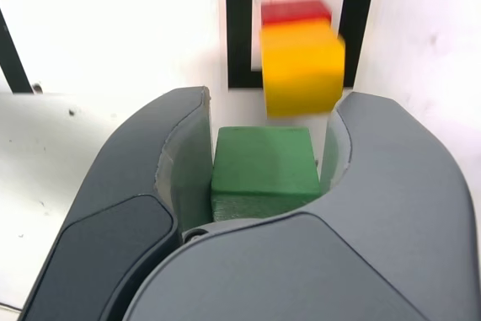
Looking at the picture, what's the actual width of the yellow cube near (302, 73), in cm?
3.9
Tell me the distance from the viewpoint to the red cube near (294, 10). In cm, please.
20.1
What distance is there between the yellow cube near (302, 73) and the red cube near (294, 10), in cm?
5.9
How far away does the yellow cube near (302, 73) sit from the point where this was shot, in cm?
16.3
